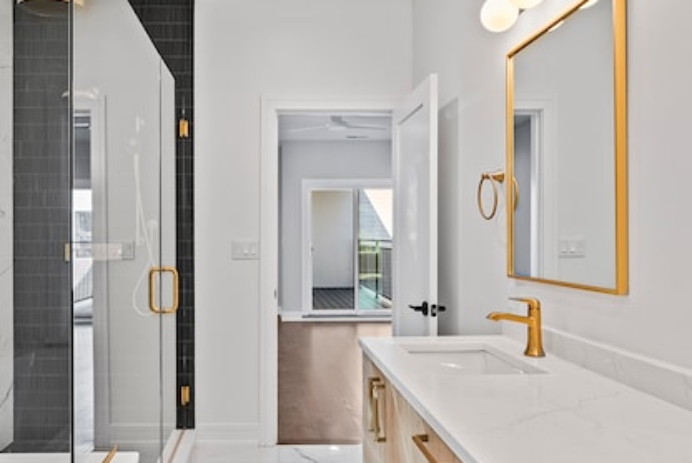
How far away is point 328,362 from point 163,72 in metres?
3.49

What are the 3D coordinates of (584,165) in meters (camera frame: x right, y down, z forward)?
(0.70, -0.19, 1.88)

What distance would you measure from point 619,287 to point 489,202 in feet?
3.25

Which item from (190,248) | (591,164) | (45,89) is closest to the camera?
(45,89)

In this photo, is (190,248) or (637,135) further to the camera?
(190,248)

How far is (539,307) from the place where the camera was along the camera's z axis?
1.99 meters

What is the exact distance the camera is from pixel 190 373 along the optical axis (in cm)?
352

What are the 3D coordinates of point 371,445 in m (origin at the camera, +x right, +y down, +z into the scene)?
(0.09, 0.76, 2.18)

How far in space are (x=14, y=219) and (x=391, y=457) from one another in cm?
127

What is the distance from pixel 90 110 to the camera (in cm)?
170

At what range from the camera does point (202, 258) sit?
354cm

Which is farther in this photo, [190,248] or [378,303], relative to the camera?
[378,303]

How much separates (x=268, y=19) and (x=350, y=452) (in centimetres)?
256

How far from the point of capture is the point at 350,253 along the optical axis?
32.2 feet

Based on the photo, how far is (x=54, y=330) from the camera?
1564 millimetres

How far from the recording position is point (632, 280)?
1651 mm

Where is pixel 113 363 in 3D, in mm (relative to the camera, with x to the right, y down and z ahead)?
(-795, 453, 2003)

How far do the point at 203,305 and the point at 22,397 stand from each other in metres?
1.97

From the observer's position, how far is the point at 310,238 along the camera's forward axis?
8.39 metres

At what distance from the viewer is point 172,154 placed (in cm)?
321

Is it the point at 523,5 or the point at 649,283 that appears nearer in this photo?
the point at 649,283

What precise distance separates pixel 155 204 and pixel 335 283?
23.9 feet

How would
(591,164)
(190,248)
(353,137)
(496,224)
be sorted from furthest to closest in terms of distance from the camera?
(353,137), (190,248), (496,224), (591,164)
